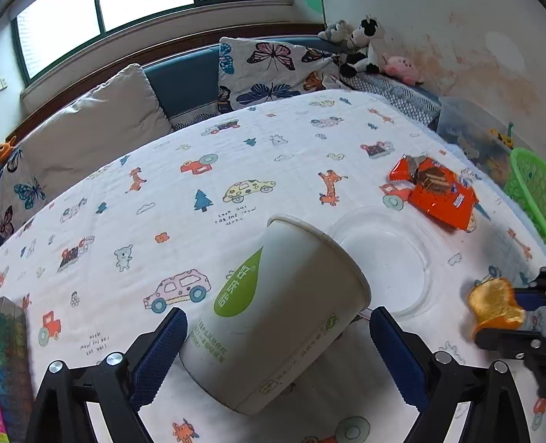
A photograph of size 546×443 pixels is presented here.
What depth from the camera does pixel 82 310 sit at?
0.148 metres

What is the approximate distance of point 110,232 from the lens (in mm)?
201

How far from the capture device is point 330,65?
953mm

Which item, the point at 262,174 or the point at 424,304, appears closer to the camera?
the point at 424,304

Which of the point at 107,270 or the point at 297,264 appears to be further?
the point at 107,270

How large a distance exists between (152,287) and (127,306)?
2.7 cm

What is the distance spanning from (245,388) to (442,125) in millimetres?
975

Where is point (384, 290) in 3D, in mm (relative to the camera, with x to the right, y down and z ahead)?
(80, 48, 152)

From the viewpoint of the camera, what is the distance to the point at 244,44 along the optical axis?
2.595 feet

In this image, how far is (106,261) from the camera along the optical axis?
0.590ft

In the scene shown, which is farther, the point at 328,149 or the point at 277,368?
the point at 328,149

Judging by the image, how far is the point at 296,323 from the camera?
0.285 feet

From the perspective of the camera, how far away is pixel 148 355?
2.73 inches

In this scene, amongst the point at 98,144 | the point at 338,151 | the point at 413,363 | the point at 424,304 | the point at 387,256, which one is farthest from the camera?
the point at 98,144

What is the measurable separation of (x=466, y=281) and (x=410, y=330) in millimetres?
77

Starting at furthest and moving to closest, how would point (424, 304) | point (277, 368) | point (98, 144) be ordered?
point (98, 144) > point (424, 304) > point (277, 368)

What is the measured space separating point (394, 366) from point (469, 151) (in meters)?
0.893

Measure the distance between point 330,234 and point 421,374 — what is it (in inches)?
5.37

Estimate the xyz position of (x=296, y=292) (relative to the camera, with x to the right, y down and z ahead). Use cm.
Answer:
(0.9, 2.8, 8.9)

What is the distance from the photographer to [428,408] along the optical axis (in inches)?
1.55

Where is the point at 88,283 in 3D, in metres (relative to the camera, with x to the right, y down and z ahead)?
(-0.171, 0.052, 0.165)

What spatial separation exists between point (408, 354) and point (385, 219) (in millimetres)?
146

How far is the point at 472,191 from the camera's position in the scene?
7.47 inches
